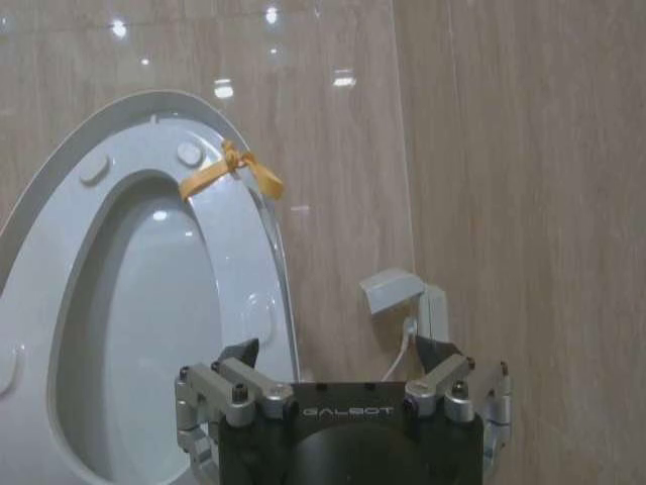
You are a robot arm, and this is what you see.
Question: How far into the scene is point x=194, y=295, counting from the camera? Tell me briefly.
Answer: In camera coordinates, point x=194, y=295 has a depth of 456 millimetres.

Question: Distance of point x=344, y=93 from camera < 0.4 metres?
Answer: No

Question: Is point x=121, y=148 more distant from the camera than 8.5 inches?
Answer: Yes

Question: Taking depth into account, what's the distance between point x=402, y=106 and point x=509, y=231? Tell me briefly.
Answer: The direct distance between point x=402, y=106 and point x=509, y=231 works out to 385 millimetres.

